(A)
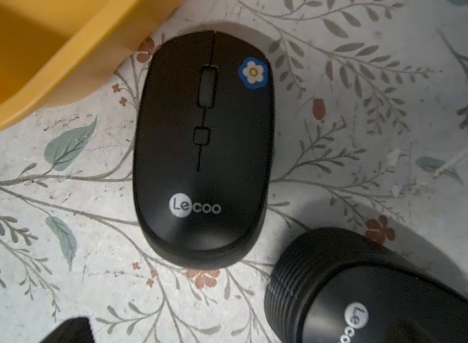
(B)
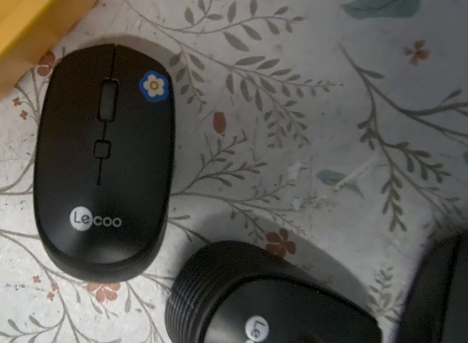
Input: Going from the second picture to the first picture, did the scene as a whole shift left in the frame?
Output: no
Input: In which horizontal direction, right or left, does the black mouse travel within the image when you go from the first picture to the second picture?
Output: left
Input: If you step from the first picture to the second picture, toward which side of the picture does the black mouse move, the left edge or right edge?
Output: left edge
